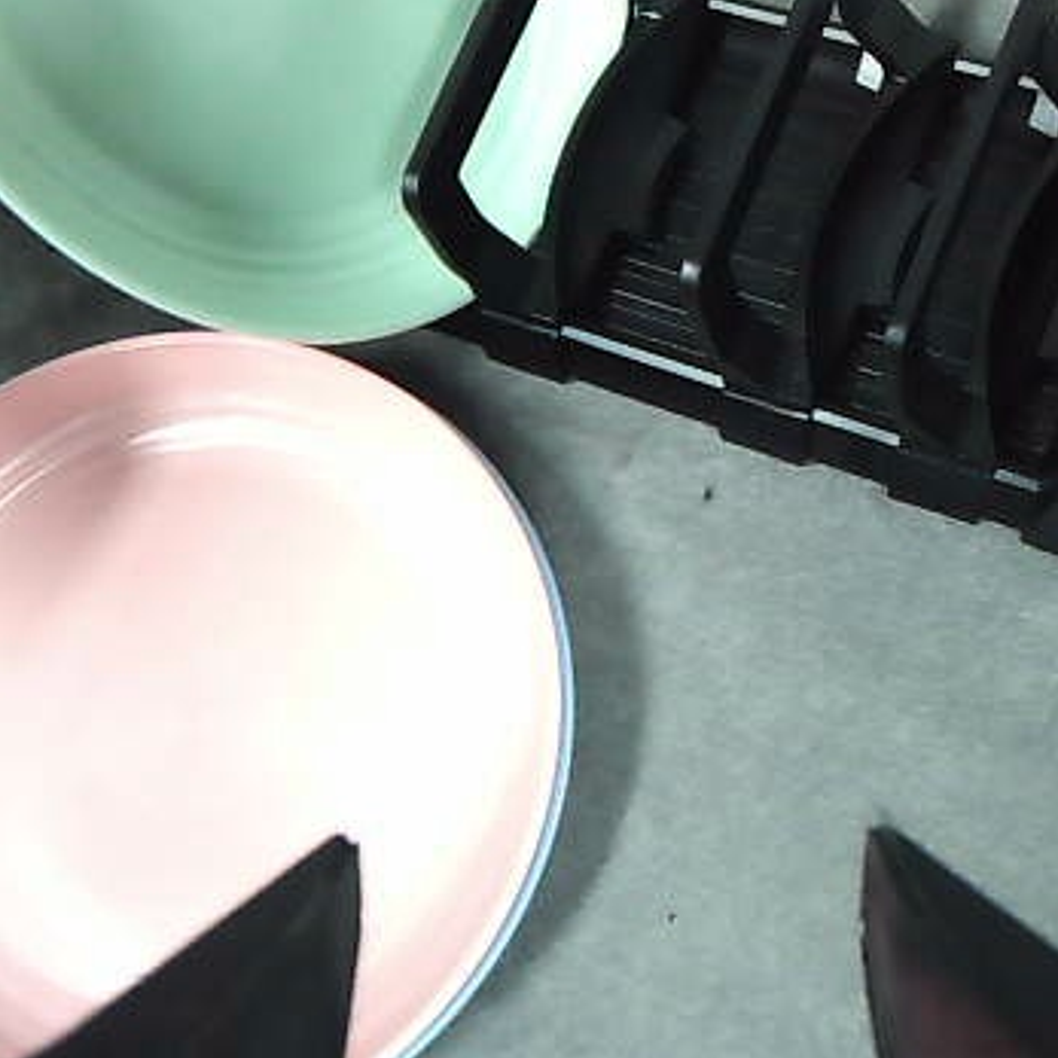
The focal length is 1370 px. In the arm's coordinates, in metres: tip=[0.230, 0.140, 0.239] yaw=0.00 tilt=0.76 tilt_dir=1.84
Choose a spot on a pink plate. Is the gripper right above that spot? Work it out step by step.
Pink plate: pixel (196, 611)
Spot straight below the gripper: (824, 987)
Offset right in the image: about -0.161 m
Offset up in the image: about 0.095 m
Image right, in the arm's axes = (cos(yaw), sin(yaw)) = (cos(0.00), sin(0.00)) = (1.000, 0.000)
Image up, in the arm's axes = (-sin(yaw), cos(yaw)) = (0.000, 1.000)
Move = offset right * image right + offset up * image up = -0.161 * (1.000, 0.000) + 0.095 * (0.000, 1.000) = (-0.161, 0.095) m
New position = tip + move = (0.230, 0.140) + (-0.161, 0.095) = (0.069, 0.235) m
Distance to move = sqrt((-0.161)^2 + 0.095^2) = 0.187 m
Lined up (within 0.02 m)? 0.187 >= 0.02, so no
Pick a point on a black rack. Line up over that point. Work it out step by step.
Black rack: pixel (873, 199)
Spot straight below the gripper: (824, 987)
Offset right in the image: about 0.023 m
Offset up in the image: about 0.193 m
Image right, in the arm's axes = (cos(yaw), sin(yaw)) = (cos(0.00), sin(0.00)) = (1.000, 0.000)
Image up, in the arm's axes = (-sin(yaw), cos(yaw)) = (0.000, 1.000)
Move = offset right * image right + offset up * image up = 0.023 * (1.000, 0.000) + 0.193 * (0.000, 1.000) = (0.023, 0.193) m
New position = tip + move = (0.230, 0.140) + (0.023, 0.193) = (0.253, 0.333) m
Distance to move = sqrt(0.023^2 + 0.193^2) = 0.194 m
Lined up before the move (within 0.02 m)? 0.194 >= 0.02, so no
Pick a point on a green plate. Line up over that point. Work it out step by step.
Green plate: pixel (184, 32)
Spot straight below the gripper: (824, 987)
Offset right in the image: about -0.135 m
Offset up in the image: about 0.215 m
Image right, in the arm's axes = (cos(yaw), sin(yaw)) = (cos(0.00), sin(0.00)) = (1.000, 0.000)
Image up, in the arm's axes = (-sin(yaw), cos(yaw)) = (0.000, 1.000)
Move = offset right * image right + offset up * image up = -0.135 * (1.000, 0.000) + 0.215 * (0.000, 1.000) = (-0.135, 0.215) m
New position = tip + move = (0.230, 0.140) + (-0.135, 0.215) = (0.095, 0.355) m
Distance to move = sqrt((-0.135)^2 + 0.215^2) = 0.254 m
Lined up before the move (within 0.02 m)? 0.254 >= 0.02, so no
